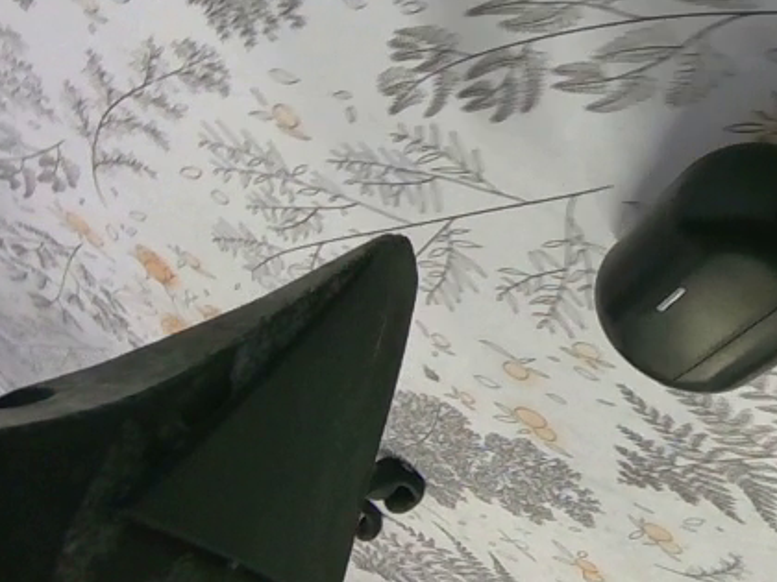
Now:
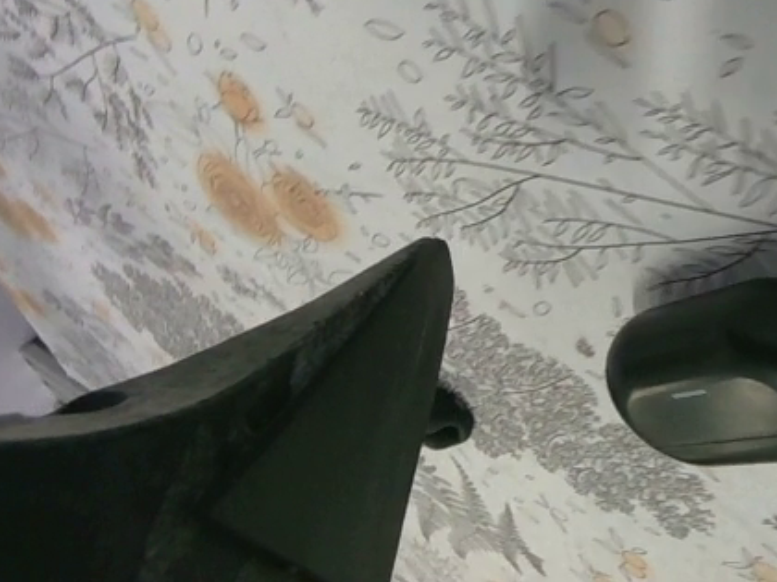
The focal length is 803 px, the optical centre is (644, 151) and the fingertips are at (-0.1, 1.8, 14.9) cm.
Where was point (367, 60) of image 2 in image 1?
[196, 199]
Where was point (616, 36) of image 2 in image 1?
[291, 120]
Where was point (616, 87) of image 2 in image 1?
[314, 156]
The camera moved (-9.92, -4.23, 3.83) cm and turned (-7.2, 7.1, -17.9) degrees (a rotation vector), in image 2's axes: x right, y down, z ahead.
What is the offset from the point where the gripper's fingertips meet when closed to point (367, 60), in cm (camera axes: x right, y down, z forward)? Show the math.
Match in image 1: (196, 199)
Lens distortion: small
Corrected for the turn = (196, 199) rotated by (7.2, -7.1, 17.9) degrees = (74, -71)
Shift in x = 74 - 367 = -293 px
Pixels from centre = 74 - 644 = -570 px
Depth = (focal length * move right - pixels from centre * move ahead) / shift = (803 * (-9.92) - (-570) * 3.83) / (-293) = (-7965.76 - (-2183.1)) / (-293) = -5782.66 / (-293) = 19.7 cm
Right of the camera = (x - centre x) * depth / focal length = (367 - 644) * 19.7 / 803 = -6.8 cm
Down from the camera = (y - centre y) * depth / focal length = (60 - 151) * 19.7 / 803 = -2.2 cm
Offset = (right, down, depth) - fingertips = (-6.8, -2.2, 19.7) - (-0.1, 1.8, 14.9) = (-6.7, -4.0, 4.8) cm
Would the fingertips close on that exact spot? no
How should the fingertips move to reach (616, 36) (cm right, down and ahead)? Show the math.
Match in image 1: (291, 120)
Lens distortion: small
Corrected for the turn = (291, 120) rotated by (7.2, -7.1, 17.9) degrees = (203, -120)
Shift in x = 203 - 616 = -413 px
Pixels from centre = 203 - 644 = -441 px
Depth = (focal length * move right - pixels from centre * move ahead) / shift = (803 * (-9.92) - (-441) * 3.83) / (-413) = (-7965.76 - (-1689.03)) / (-413) = -6276.73 / (-413) = 15.2 cm
Right of the camera = (x - centre x) * depth / focal length = (616 - 644) * 15.2 / 803 = -0.5 cm
Down from the camera = (y - centre y) * depth / focal length = (36 - 151) * 15.2 / 803 = -2.2 cm
Offset = (right, down, depth) - fingertips = (-0.5, -2.2, 15.2) - (-0.1, 1.8, 14.9) = (-0.4, -4.0, 0.3) cm
Would the fingertips close on that exact spot? no
